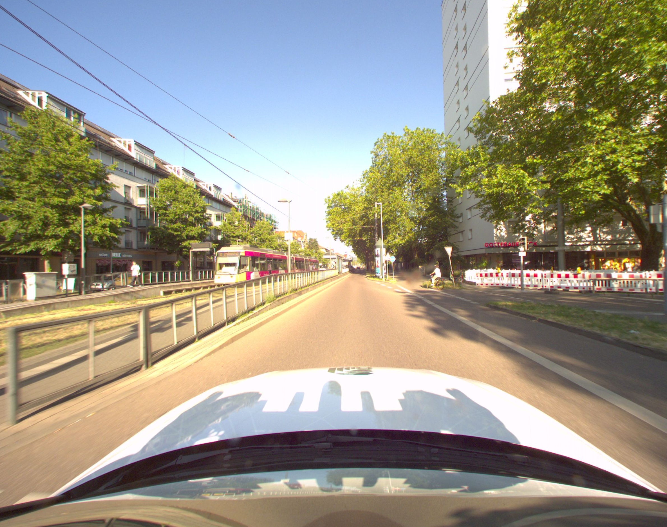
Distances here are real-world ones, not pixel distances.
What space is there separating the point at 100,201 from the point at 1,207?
5514 mm

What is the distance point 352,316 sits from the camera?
904cm

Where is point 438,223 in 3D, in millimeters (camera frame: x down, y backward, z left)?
(-5209, -35374, -13929)

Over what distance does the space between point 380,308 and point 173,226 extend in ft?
113

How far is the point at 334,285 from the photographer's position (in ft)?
84.2

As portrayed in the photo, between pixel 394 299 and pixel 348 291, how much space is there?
17.6 feet

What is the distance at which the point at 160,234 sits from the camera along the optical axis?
3384 centimetres

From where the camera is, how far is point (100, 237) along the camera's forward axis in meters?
21.9

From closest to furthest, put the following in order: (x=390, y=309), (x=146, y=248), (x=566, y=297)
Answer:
(x=390, y=309) → (x=566, y=297) → (x=146, y=248)

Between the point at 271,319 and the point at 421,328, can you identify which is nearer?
the point at 421,328

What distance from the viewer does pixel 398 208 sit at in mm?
34488

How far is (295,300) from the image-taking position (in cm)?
1268

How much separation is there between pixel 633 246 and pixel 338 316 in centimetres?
3447

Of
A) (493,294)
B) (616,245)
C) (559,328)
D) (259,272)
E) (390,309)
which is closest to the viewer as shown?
(559,328)

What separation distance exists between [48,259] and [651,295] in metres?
38.1

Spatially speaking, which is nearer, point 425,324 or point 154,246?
point 425,324

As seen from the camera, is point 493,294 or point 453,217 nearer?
point 493,294

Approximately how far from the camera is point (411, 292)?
17.2 m

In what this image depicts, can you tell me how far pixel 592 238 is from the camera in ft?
90.9

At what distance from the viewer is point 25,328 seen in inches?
336

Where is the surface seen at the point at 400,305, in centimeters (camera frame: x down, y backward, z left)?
(175, -1139, -288)

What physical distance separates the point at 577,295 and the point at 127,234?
44.4 m

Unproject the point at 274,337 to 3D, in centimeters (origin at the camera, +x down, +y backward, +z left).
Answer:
(171, -649, 136)
